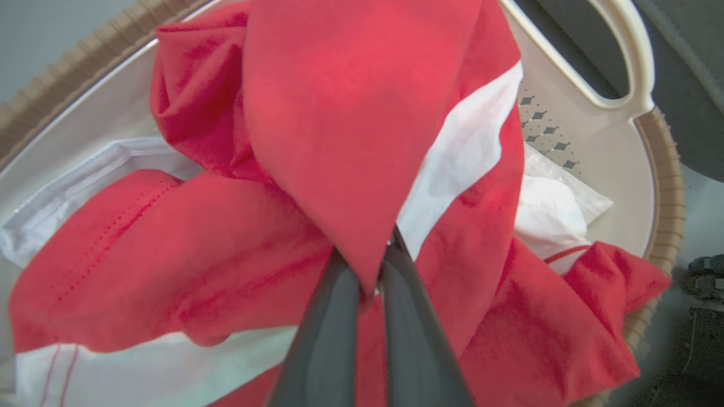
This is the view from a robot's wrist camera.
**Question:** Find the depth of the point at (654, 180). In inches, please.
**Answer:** That's 5.3 in.

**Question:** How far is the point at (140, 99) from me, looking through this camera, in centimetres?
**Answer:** Roughly 12.5 cm from the viewpoint.

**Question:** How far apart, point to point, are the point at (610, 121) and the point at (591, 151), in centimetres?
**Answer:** Best guess: 1.9 cm.

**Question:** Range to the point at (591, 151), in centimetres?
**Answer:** 15.9 cm or so.

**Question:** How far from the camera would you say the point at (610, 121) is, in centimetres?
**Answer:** Looks like 14.7 cm.

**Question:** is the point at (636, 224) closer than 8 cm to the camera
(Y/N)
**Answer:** N.

